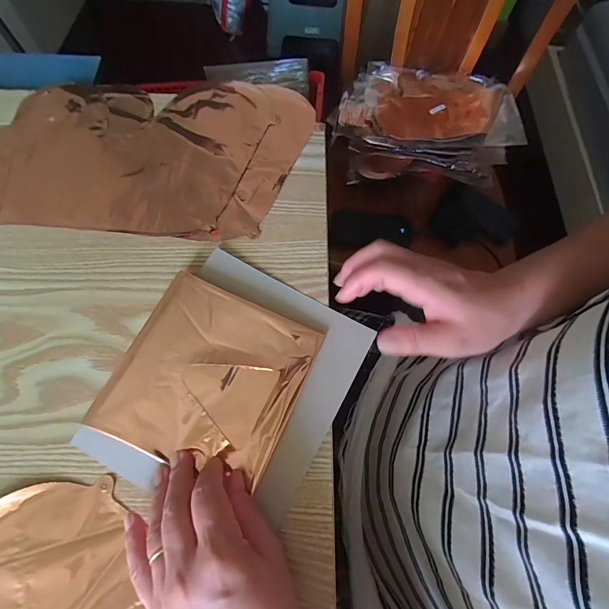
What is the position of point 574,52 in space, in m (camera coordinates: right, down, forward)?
(0.914, -0.853, 1.242)

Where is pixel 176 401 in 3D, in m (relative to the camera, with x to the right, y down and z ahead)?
(-0.099, 0.075, 0.285)

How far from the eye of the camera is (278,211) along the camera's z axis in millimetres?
367

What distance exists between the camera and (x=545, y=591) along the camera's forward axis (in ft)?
0.628

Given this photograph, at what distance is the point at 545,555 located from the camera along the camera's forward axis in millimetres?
194

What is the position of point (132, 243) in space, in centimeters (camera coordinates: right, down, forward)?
(-16.3, -5.8, 34.9)

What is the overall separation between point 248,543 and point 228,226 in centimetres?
26.0

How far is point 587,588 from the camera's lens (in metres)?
0.170

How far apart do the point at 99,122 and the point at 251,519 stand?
433 millimetres

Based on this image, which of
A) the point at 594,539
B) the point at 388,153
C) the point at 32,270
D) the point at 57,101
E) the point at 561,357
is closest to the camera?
the point at 594,539

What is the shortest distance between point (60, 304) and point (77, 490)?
15.4 centimetres

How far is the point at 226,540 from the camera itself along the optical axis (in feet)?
0.673

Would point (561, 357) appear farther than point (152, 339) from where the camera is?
No

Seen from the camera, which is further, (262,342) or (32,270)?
(32,270)

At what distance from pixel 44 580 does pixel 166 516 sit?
10.8 cm

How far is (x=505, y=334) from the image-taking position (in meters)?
0.276

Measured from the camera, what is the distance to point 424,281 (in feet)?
0.873

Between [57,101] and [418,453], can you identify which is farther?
[57,101]

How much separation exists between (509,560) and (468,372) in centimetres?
13.6

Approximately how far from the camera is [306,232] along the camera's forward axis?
1.166ft

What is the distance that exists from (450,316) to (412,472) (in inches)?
5.77

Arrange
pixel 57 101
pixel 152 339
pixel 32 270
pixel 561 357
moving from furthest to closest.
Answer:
pixel 57 101
pixel 32 270
pixel 152 339
pixel 561 357

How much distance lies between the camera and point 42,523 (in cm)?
25.9
